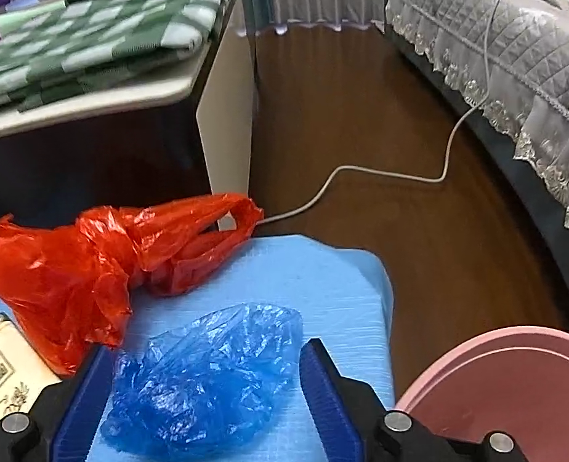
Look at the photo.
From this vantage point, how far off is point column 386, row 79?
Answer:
Somewhere near 1213 millimeters.
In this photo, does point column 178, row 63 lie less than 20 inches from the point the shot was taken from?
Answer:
yep
